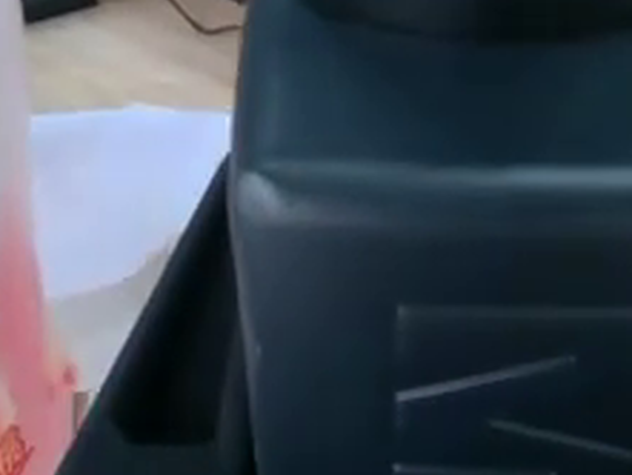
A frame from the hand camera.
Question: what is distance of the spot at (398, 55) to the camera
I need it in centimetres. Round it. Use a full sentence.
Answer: The distance between the lens and the spot at (398, 55) is 6 centimetres.

